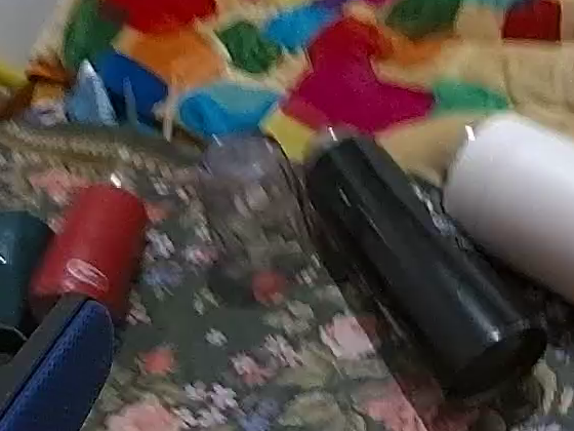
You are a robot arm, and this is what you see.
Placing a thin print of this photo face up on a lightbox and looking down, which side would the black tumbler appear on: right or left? right
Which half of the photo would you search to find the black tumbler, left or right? right
